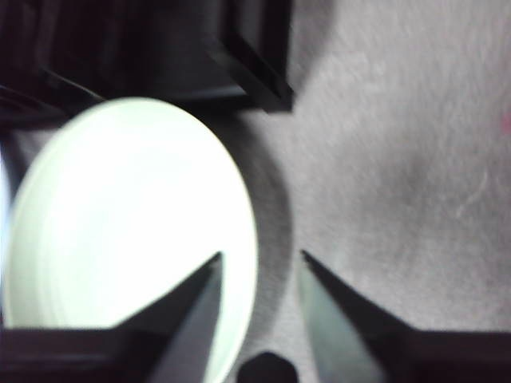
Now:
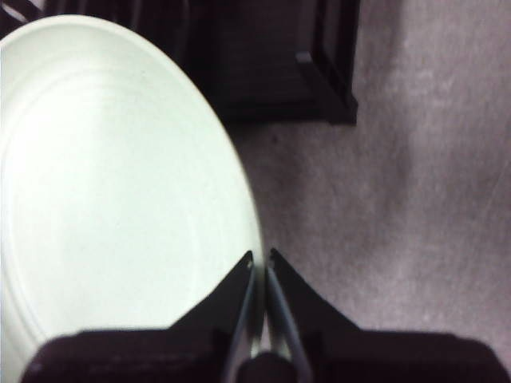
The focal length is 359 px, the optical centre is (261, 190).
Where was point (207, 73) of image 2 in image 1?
[142, 63]
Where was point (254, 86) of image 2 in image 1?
[189, 75]
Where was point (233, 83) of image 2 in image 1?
[168, 73]
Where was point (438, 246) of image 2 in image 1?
[375, 234]
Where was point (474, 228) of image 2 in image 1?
[409, 214]
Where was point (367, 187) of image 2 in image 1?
[304, 176]
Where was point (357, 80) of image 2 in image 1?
[292, 67]
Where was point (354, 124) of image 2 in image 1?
[289, 112]
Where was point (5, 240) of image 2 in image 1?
out of view
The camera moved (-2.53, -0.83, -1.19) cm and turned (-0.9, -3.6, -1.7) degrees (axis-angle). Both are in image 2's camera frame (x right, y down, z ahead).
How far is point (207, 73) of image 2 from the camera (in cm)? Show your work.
Same point in image 1: (142, 63)
Lens distortion: small
Without the rotation = (142, 63) rotated by (0.9, 3.6, 1.7) degrees = (170, 56)
Parallax in x = 170 - 207 = -37 px
Pixels from centre = 170 - 261 = -91 px
Depth = (focal length · move right - pixels from centre · move ahead) / parallax = (359 · (-2.53) - (-91) · (-1.19)) / (-37) = (-908.27 - 108.29) / (-37) = -1016.56 / (-37) = 27.5 cm
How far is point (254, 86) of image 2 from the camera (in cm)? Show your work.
Same point in image 1: (189, 75)
Lens distortion: small
Without the rotation = (189, 75) rotated by (0.9, 3.6, 1.7) degrees = (215, 68)
Parallax in x = 215 - 254 = -39 px
Pixels from centre = 215 - 261 = -46 px
Depth = (focal length · move right - pixels from centre · move ahead) / parallax = (359 · (-2.53) - (-46) · (-1.19)) / (-39) = (-908.27 - 54.74) / (-39) = -963.01 / (-39) = 24.7 cm
